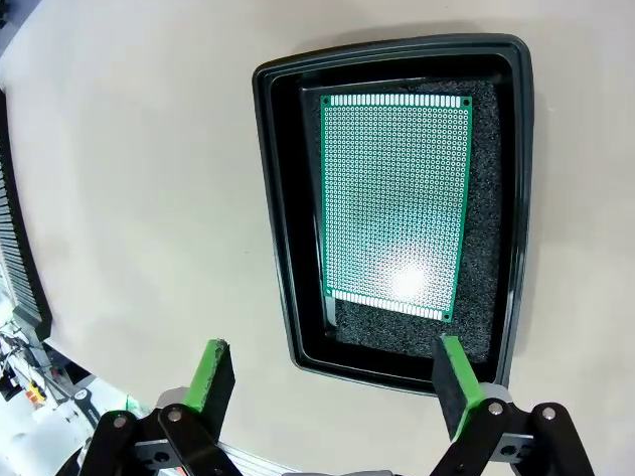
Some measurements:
> The pcb at 398,202 is how far from the camera? No need to be exact.
189 mm.
> How much distance separates the camera from the surface at 40,261? No need to be exact.
490 mm.
> Given the surface at 448,100 and the surface at 187,318, return the one farther from the camera.
The surface at 187,318.
> In this image, is the surface at 519,263 over 270 mm away from the camera? Write 1 for yes and 0 for no.
0
> Which one is more distant from the lens: the surface at 106,213 or the surface at 248,232?
The surface at 106,213.
> Please report the distance between the lens and the surface at 146,289. No need to be exact.
341 mm.
> For the log: distance between the surface at 519,263 and the pcb at 398,202? No need to be exact.
71 mm.
